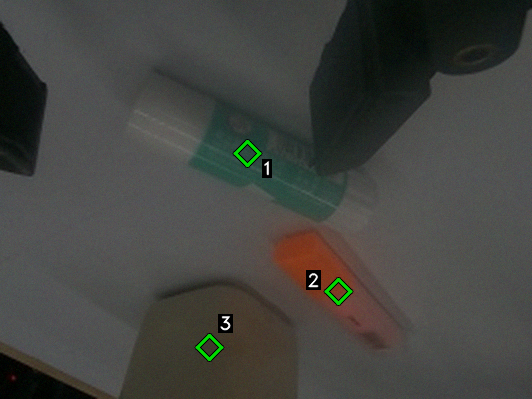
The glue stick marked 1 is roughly 2.4 cm across.
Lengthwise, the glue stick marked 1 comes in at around 9.5 cm.
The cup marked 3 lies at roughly 22.5 cm from the camera.
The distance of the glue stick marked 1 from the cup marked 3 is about 12.5 cm.
